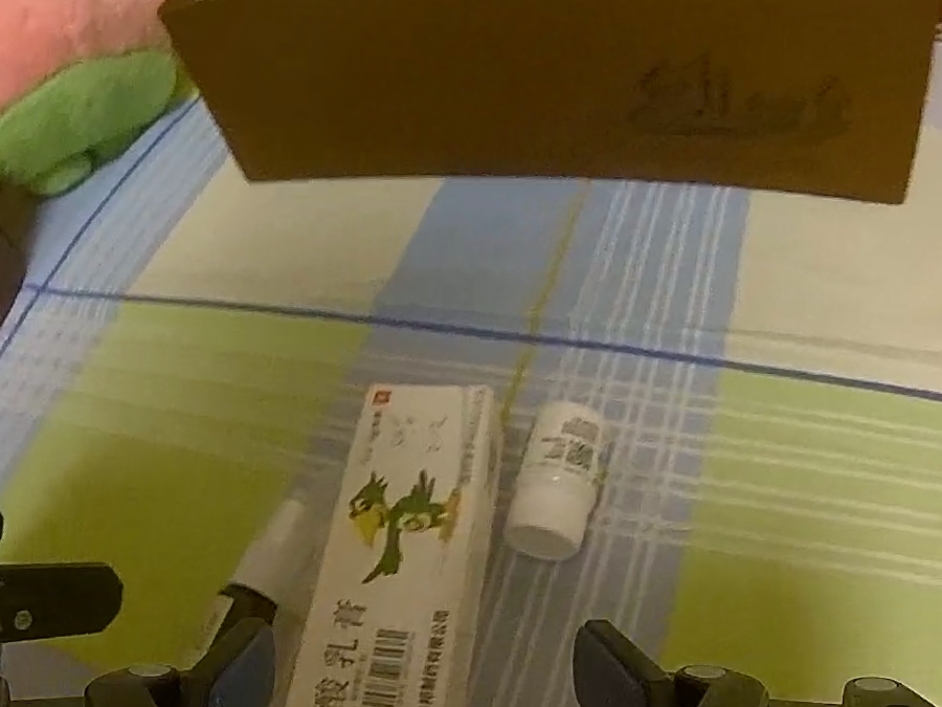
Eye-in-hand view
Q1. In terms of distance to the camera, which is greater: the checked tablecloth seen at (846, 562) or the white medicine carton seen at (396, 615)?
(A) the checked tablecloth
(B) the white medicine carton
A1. A

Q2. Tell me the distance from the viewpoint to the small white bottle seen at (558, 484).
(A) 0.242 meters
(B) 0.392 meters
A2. A

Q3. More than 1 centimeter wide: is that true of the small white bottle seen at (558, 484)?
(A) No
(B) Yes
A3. B

